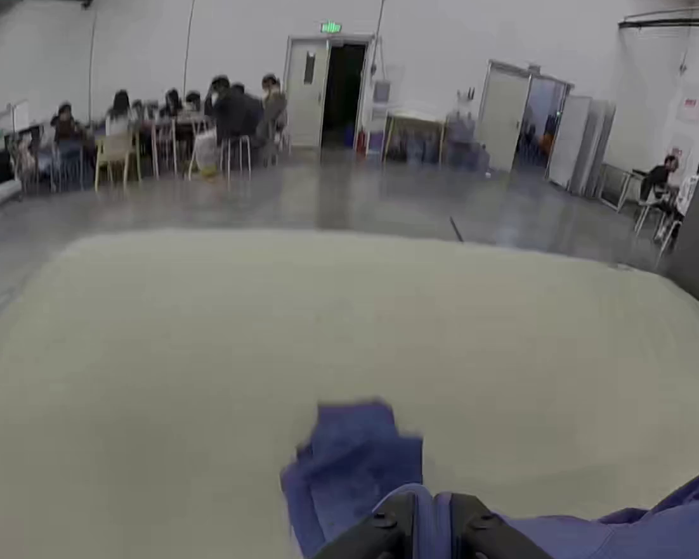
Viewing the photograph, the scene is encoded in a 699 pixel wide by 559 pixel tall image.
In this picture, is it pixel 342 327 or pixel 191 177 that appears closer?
pixel 342 327

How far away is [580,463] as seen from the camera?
0.32m

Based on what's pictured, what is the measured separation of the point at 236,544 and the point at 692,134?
879.9 cm

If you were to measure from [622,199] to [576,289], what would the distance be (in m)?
6.05

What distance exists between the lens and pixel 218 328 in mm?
568

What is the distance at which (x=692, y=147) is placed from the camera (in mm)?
4708

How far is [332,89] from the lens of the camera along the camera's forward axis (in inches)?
251.57

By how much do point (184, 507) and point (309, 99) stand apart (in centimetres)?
700.8

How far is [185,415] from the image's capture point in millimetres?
402

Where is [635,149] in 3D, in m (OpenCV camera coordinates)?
(5.874, -3.187, 5.868)

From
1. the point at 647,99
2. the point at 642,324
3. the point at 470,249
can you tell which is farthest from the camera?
the point at 647,99

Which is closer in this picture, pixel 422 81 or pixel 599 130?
pixel 599 130

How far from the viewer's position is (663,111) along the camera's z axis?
5.35 meters

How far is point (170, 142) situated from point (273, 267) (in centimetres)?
483.7

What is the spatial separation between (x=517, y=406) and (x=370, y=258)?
495 mm

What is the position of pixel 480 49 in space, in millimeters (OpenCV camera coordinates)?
(2077, -4361, 5567)

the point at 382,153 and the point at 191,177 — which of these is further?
the point at 382,153

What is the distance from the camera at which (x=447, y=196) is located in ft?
13.05

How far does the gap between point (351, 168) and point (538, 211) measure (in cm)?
259.0

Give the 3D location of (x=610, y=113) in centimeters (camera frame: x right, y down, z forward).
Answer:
(422.2, -316.7, 476.2)

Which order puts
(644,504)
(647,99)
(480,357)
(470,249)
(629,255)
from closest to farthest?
(644,504) → (480,357) → (470,249) → (629,255) → (647,99)

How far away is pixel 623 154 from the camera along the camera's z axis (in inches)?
234.86

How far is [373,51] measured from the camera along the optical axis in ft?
18.90
